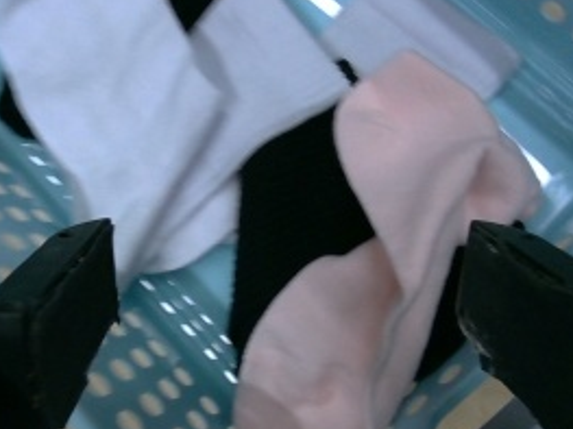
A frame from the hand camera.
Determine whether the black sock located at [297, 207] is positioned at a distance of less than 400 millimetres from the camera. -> Yes
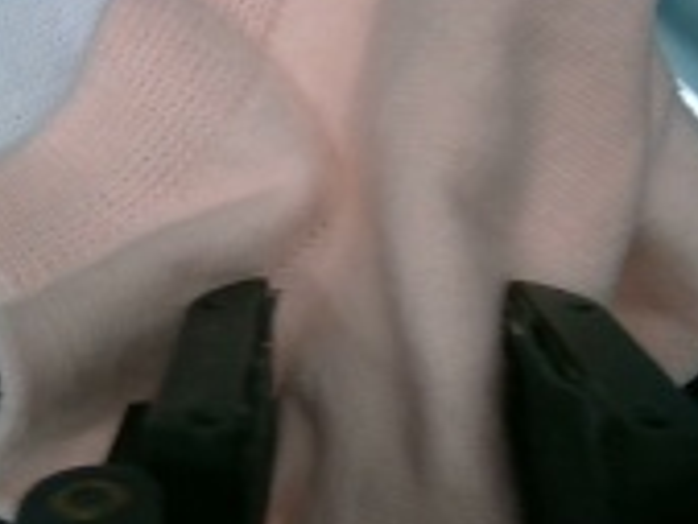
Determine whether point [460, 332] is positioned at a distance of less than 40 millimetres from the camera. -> No
